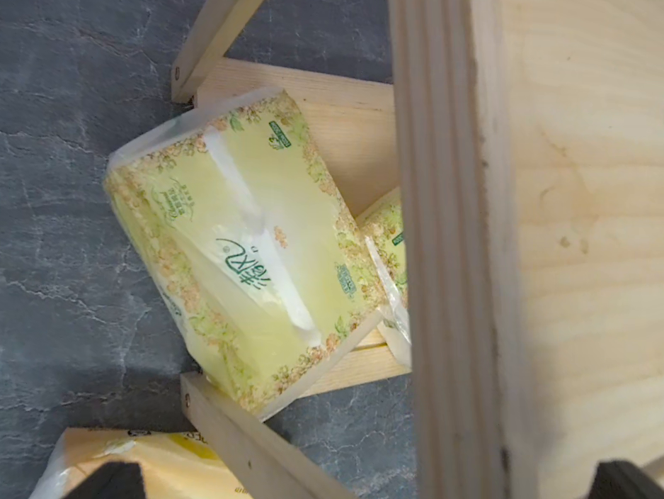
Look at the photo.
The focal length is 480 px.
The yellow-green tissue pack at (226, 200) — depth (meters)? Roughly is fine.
0.22 meters
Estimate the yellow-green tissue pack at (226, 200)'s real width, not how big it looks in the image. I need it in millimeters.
97 millimeters
